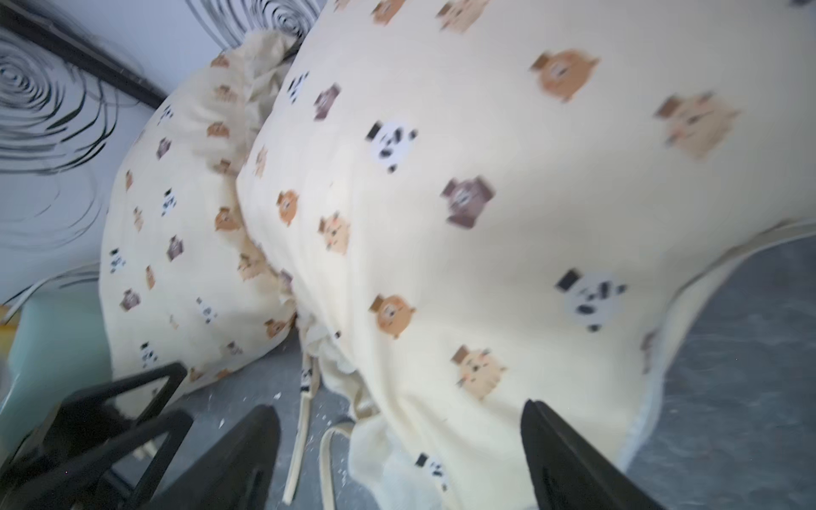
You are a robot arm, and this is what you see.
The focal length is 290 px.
how much left or right till im lined up with the fabric at (196,303)
[A] 25.4cm to the left [B] 25.4cm to the right
[A]
How far does the TCP still need to travel forward to reach the level of the fabric at (196,303)?
[A] 48.2cm [B] 22.4cm
[B]
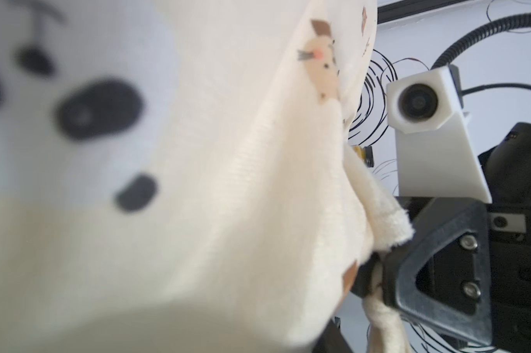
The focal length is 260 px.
how much left or right till im lined up with the fabric at (223,40)
0.8cm to the left
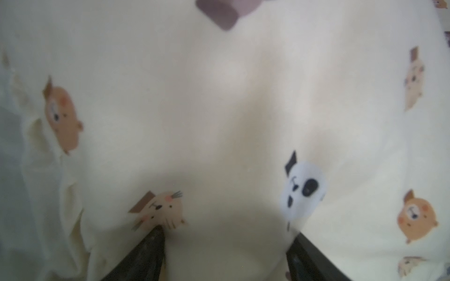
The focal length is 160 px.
how much left or right till im lined up with the fabric at (355,113)
[A] 6.4cm to the left [B] 6.4cm to the right
[B]
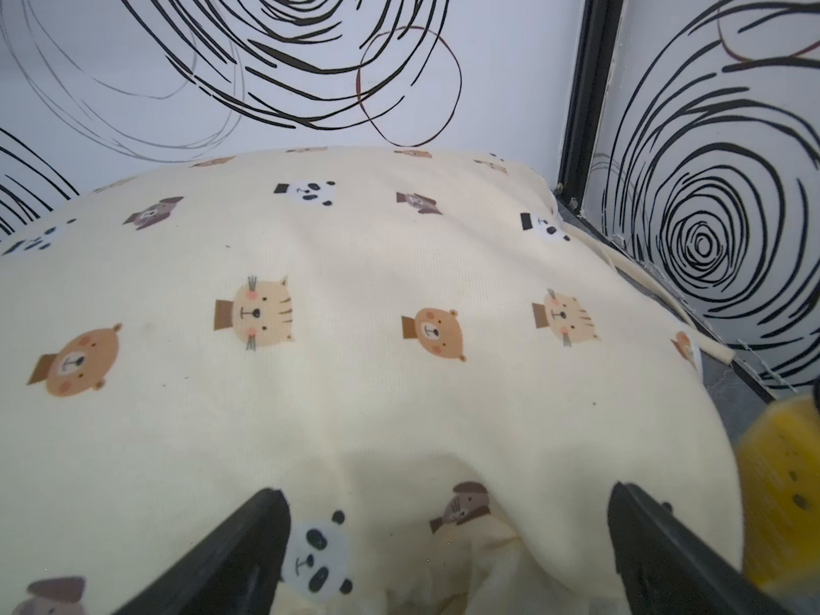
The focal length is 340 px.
how much left or right till im lined up with the fabric at (346,327)
[A] 4.7cm to the right [B] 4.7cm to the left
[B]
